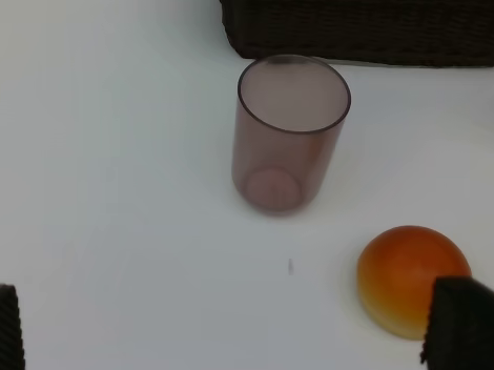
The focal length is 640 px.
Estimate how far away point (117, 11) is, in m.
0.600
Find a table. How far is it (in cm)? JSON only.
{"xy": [55, 152], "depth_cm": 48.7}
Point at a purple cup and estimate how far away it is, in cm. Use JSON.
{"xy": [290, 136], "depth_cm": 37.9}
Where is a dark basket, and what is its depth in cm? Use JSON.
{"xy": [358, 15], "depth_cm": 49.8}
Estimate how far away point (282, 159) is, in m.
0.401
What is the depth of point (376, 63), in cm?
56.7
